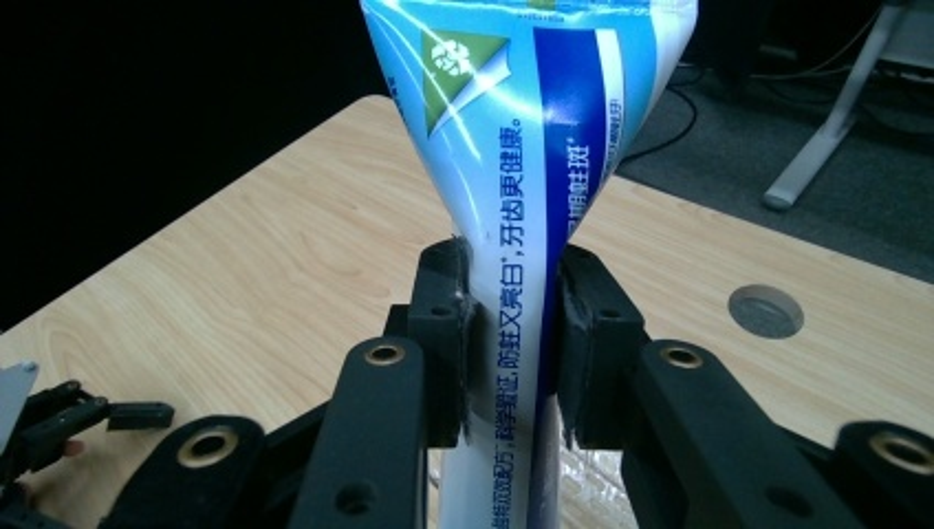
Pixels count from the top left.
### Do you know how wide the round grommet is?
~0.050m

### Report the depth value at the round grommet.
~0.356m

